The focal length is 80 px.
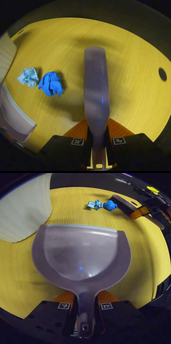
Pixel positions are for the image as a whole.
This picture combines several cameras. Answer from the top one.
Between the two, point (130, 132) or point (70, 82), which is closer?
point (130, 132)

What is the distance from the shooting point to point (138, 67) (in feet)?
0.493

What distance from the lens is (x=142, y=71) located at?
0.149m

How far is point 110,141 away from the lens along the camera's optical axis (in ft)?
0.194

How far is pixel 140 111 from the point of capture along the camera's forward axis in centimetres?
14.2

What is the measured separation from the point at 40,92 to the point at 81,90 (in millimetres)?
98

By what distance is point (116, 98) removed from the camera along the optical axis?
148 mm

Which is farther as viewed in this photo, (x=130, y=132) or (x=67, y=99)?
(x=67, y=99)

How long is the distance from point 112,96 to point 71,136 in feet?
0.376

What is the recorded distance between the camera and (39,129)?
0.145 m

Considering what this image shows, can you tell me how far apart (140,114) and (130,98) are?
6.2 centimetres

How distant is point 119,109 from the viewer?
144 millimetres

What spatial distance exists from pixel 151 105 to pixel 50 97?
256 millimetres

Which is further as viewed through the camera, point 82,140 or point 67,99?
point 67,99

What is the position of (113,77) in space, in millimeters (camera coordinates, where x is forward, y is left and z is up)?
(151, -59, 19)

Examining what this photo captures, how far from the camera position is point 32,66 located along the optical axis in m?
0.158

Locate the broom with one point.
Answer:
[96, 90]

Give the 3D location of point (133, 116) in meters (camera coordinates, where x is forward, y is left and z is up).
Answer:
(0.139, -0.112, -0.083)
